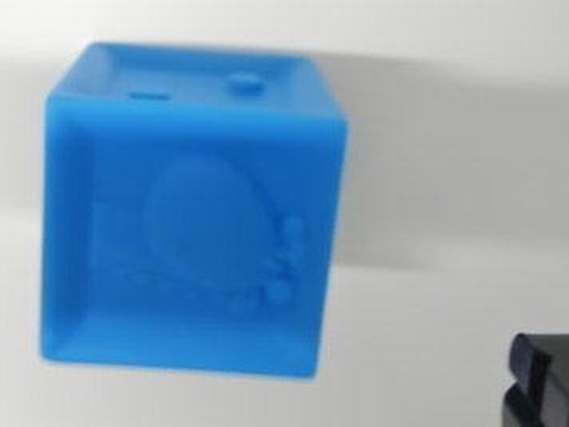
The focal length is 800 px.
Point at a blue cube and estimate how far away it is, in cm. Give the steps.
Position in the image: (194, 167)
Endpoints: (45, 199), (333, 218)
Apparent size = √((333 − 45)² + (218 − 199)²) = 289 px
Actual size ≈ 5.2 cm
Distance = focal length × actual size / apparent size = 800 × 5.2 / 289 = 14.4 cm
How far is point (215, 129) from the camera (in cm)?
14.0
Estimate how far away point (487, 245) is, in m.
0.20
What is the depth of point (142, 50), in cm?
18.8
